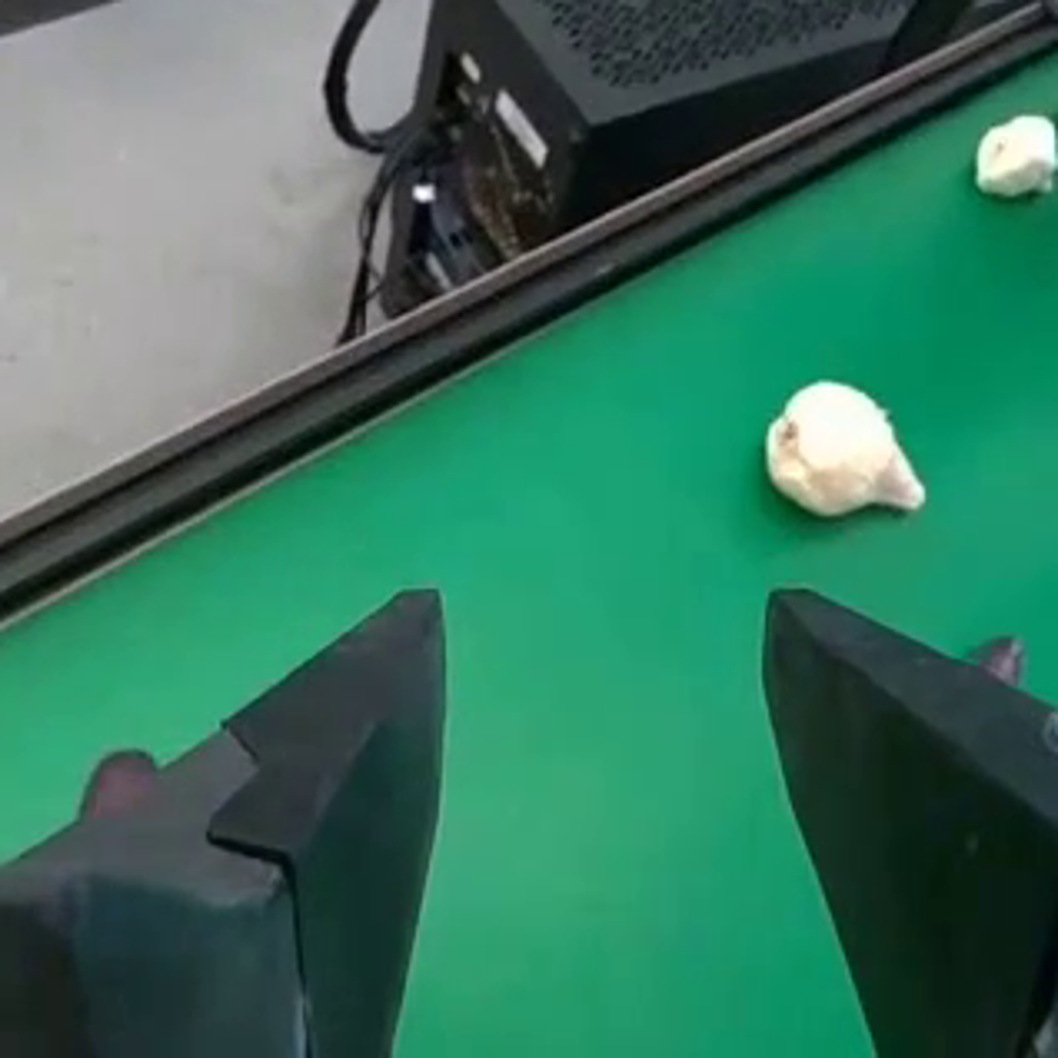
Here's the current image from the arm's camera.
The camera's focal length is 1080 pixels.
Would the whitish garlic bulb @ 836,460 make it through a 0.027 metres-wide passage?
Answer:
nope
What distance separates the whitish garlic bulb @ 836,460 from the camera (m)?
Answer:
0.367 metres
